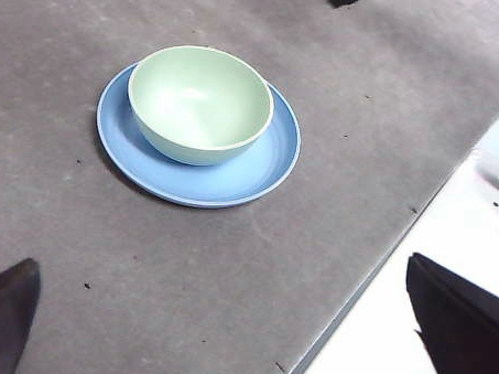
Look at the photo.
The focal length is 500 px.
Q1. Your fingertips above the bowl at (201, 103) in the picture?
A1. No.

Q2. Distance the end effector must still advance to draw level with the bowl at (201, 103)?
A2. Still 0.400 meters.

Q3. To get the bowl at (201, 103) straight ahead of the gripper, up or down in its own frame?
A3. To aim directly at the bowl at (201, 103), the end effector must shift, in its own frame, down.

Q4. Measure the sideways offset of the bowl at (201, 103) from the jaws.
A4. Roughly 0.026 meters to the left for the bowl at (201, 103).

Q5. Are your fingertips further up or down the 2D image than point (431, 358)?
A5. In the 2D image, the fingertips appear further up.

